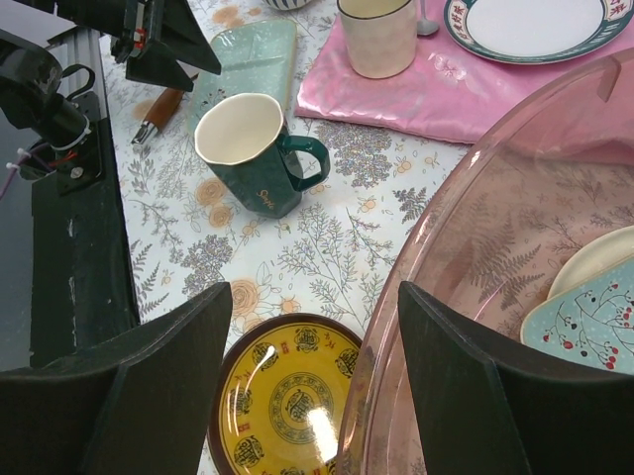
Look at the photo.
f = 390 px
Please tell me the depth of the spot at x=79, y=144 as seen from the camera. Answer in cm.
54.9 centimeters
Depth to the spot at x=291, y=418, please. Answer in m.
0.317 meters
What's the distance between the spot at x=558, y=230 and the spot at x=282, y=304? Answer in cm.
26.1 centimeters
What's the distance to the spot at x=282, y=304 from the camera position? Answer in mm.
375 millimeters
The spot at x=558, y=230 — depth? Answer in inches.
13.6 inches
